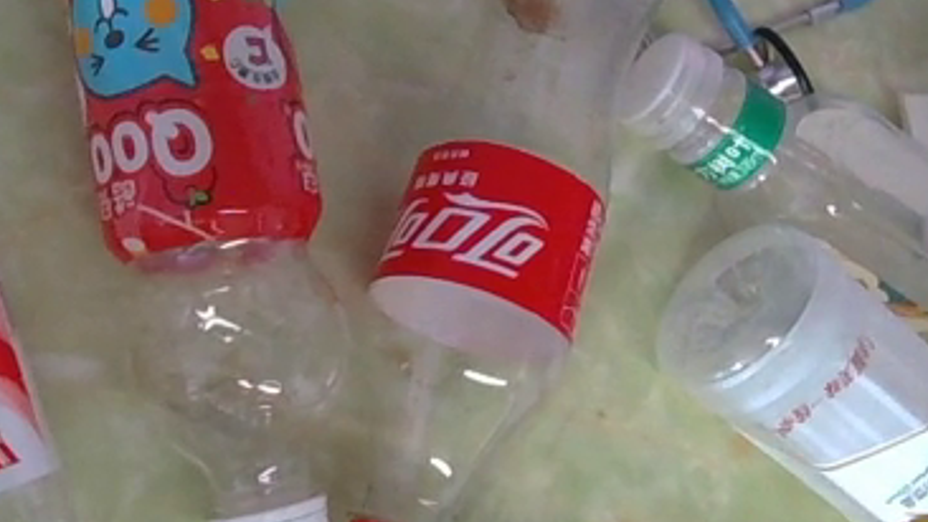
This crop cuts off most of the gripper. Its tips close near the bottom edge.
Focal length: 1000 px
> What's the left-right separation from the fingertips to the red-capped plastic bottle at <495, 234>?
Right by 2.3 cm.
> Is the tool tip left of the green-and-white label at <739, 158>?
Yes.
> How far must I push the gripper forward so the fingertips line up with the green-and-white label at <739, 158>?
24.7 cm.
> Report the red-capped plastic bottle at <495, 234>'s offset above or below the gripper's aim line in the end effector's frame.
Down by 7.6 cm.
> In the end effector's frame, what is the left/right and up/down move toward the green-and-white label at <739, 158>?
Right by 11.5 cm, then down by 9.0 cm.
